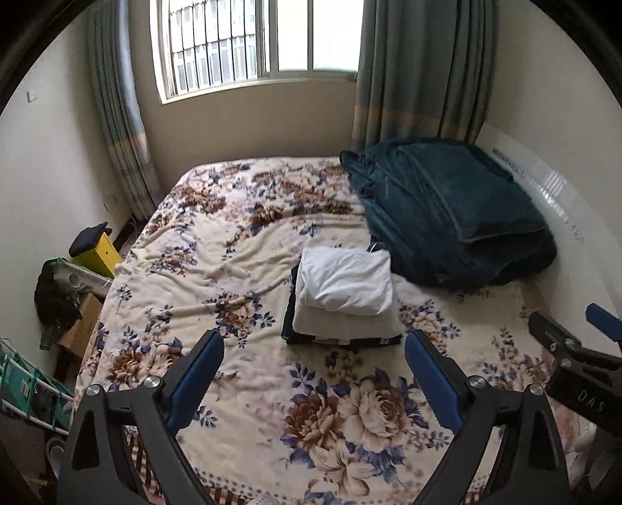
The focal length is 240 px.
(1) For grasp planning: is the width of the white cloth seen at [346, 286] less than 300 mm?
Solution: Yes
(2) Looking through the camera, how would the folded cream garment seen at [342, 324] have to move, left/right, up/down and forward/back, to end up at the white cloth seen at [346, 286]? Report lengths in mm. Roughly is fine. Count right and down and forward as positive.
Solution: (+8, -95, +5)
